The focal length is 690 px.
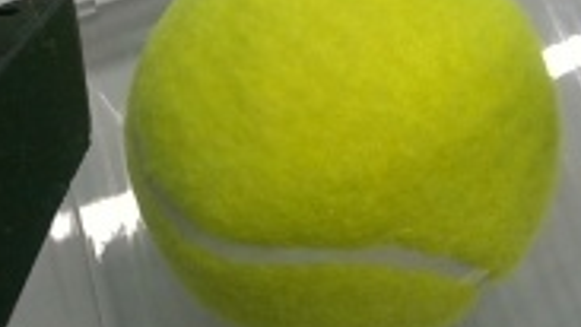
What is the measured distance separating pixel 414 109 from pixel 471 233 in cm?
1.9

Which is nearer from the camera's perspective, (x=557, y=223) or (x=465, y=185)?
(x=465, y=185)

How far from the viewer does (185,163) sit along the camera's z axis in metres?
0.093

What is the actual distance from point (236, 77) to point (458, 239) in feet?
0.123

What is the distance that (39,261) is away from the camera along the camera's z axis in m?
0.150

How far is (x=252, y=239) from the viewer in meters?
0.099

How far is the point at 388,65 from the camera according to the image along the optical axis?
8.9 cm

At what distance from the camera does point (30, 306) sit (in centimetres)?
14.9

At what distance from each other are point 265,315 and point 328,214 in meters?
0.017

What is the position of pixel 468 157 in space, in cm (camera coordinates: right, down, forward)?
(2.3, -0.1, 9.1)

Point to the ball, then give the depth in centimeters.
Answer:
[344, 131], 9.9 centimeters

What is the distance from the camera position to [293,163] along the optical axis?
0.100 metres

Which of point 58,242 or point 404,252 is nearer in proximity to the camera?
point 404,252

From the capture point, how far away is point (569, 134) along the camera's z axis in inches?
5.76

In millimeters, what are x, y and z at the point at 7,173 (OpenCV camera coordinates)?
(-34, 1, 83)

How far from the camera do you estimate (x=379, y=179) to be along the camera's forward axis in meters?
0.099
